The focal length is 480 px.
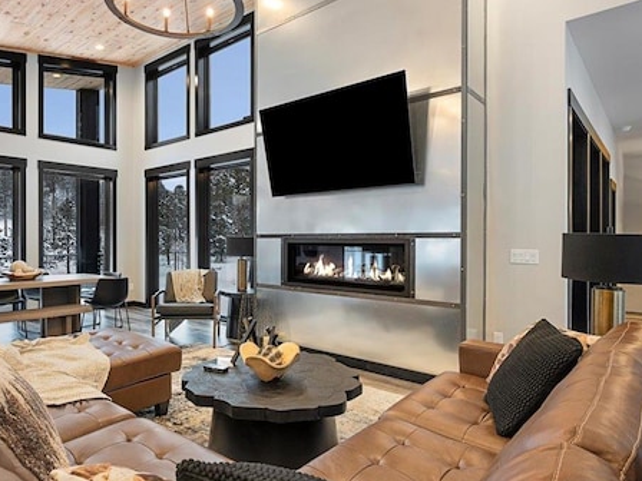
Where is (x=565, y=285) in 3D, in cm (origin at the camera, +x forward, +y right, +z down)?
(396, 187, 35)

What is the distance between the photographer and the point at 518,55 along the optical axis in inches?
164

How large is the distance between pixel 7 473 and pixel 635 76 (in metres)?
6.18

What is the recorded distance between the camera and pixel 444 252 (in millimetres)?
4055

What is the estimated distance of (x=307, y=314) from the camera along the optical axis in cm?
501

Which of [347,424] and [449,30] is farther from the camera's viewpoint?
[449,30]

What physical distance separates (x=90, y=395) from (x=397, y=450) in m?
1.49

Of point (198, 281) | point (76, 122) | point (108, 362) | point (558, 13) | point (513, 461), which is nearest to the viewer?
point (513, 461)

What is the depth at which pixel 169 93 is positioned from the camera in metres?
7.70

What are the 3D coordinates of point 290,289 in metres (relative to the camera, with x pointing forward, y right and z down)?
(5.14, -0.34, 0.53)

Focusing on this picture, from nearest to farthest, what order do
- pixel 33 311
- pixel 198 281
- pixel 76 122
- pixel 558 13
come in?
pixel 558 13 → pixel 33 311 → pixel 198 281 → pixel 76 122

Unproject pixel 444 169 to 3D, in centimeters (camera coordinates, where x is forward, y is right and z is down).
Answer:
(406, 100, -58)

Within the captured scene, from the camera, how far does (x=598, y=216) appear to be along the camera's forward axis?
5666 millimetres

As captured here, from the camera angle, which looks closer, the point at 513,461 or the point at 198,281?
the point at 513,461

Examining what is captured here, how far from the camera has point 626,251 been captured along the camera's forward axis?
8.91ft

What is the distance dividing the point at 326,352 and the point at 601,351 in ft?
10.7

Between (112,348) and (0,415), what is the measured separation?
1.91 meters

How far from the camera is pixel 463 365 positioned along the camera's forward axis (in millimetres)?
2910

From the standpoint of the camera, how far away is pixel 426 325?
4.18 metres

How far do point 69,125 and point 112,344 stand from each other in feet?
18.4

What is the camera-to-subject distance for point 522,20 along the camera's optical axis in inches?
164

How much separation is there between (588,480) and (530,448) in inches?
7.9

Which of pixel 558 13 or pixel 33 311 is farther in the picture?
pixel 33 311
